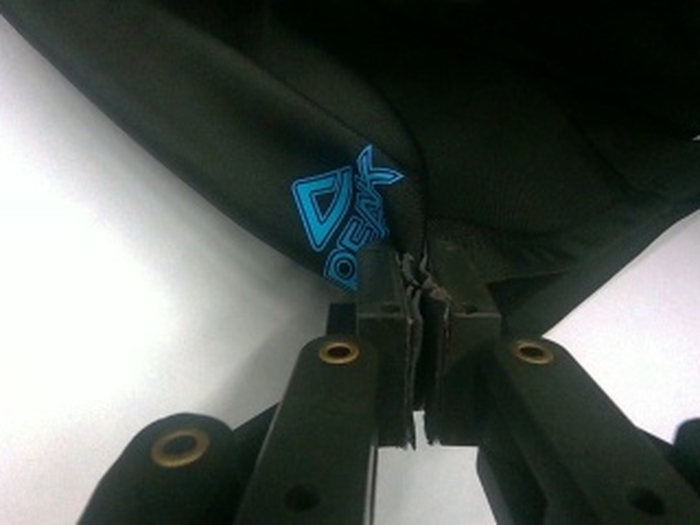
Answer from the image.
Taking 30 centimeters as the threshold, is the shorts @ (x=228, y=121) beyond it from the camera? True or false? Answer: False.
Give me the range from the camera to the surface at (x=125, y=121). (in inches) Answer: Approx. 6.4 inches.
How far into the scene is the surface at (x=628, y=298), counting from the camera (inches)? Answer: Approx. 6.4 inches.
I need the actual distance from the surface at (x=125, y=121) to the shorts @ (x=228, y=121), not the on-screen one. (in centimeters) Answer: Approx. 4.5 centimeters.
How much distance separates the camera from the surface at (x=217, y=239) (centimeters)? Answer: Approx. 16.5 centimeters.
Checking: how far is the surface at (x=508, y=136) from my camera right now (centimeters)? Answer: Approx. 19.0 centimeters.
